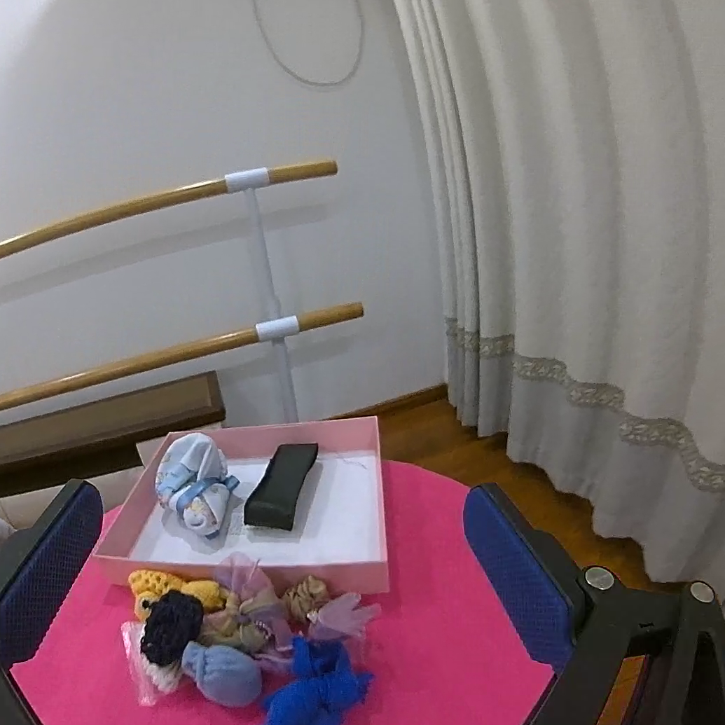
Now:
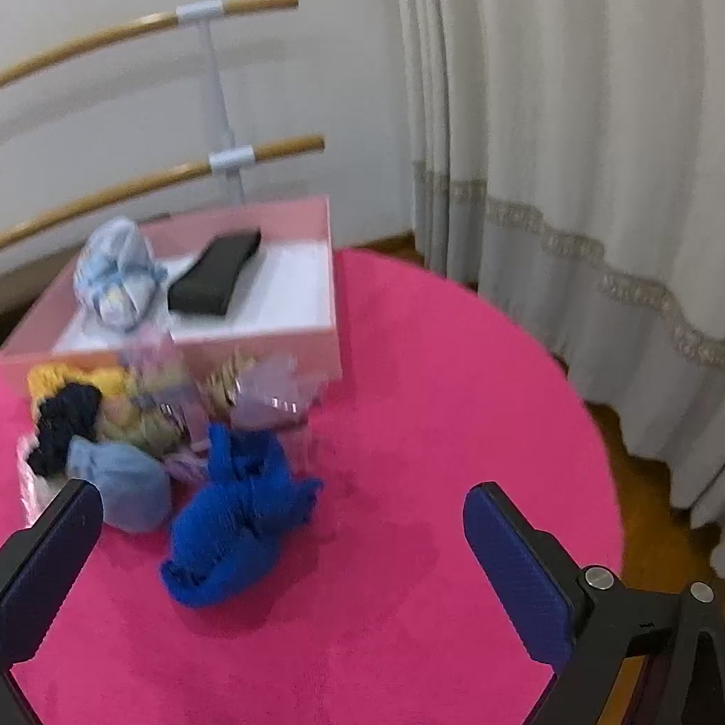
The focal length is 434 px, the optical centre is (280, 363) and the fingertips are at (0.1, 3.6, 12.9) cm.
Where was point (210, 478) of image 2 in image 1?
[295, 675]
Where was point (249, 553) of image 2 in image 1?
[324, 724]
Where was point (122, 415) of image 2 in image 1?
[224, 626]
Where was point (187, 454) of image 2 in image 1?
[273, 654]
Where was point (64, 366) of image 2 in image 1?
[164, 575]
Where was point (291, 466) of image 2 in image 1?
[352, 661]
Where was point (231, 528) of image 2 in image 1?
[313, 709]
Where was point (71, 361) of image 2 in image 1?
[171, 572]
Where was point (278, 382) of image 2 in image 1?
[346, 615]
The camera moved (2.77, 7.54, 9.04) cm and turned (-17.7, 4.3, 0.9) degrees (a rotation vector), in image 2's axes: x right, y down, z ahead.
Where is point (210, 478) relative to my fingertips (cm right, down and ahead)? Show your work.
Match in image 1: (295, 675)
Lens distortion: too large to triangulate
Depth by eye ≈ 22.3 cm
Right of the camera ≈ -3.7 cm
Down from the camera ≈ 6.2 cm
From the fingertips = (right, down, depth) - fingertips = (-3.7, 6.2, 22.3) - (0.1, 3.6, 12.9) = (-3.8, 2.6, 9.4) cm
Would the fingertips close on that exact spot? no
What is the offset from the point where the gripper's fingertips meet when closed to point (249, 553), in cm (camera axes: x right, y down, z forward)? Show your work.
Match in image 1: (324, 724)
Lens distortion: too large to triangulate
Depth by eye ≈ 18.3 cm
Right of the camera ≈ -1.4 cm
Down from the camera ≈ 8.6 cm
From the fingertips = (right, down, depth) - fingertips = (-1.4, 8.6, 18.3) - (0.1, 3.6, 12.9) = (-1.5, 5.0, 5.4) cm
Would the fingertips close on that exact spot? no
